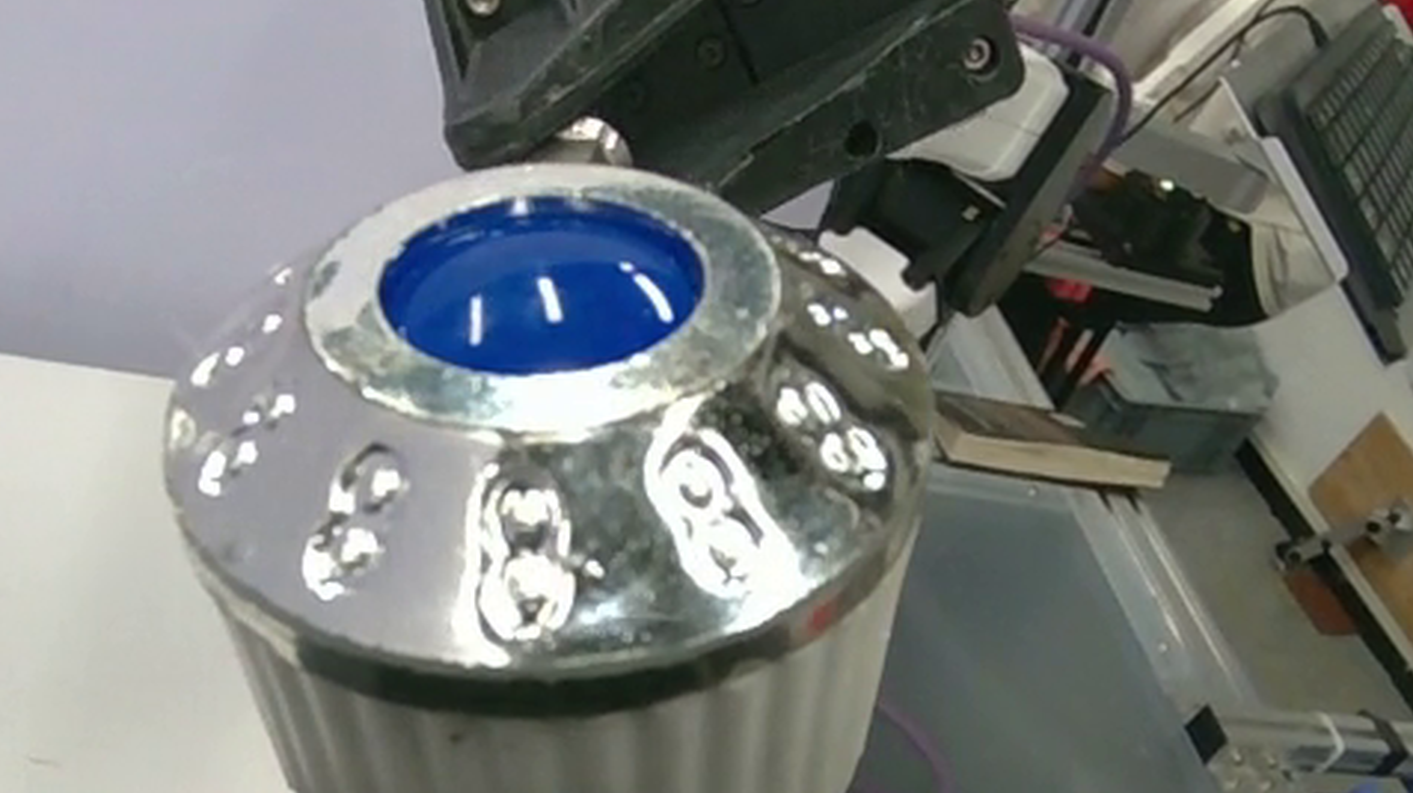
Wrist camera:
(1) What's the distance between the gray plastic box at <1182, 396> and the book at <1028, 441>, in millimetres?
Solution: 1816
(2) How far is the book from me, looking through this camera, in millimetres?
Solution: 1077
